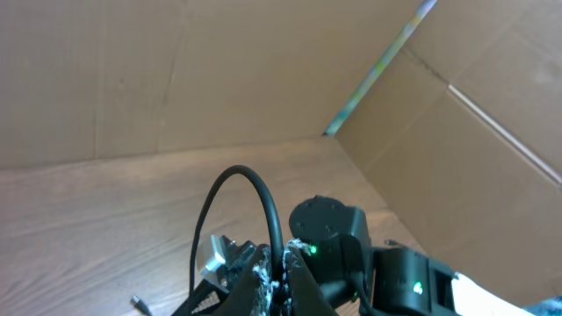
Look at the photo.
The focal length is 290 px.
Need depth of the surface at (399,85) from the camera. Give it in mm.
The depth is 1014 millimeters.
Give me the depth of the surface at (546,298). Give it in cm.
That's 76.6 centimeters.
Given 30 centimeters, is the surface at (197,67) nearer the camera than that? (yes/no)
no
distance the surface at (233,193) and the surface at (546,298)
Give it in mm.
They're about 899 millimeters apart.
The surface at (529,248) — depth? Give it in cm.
Close to 77.7 centimeters.
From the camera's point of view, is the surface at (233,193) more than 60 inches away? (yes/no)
no
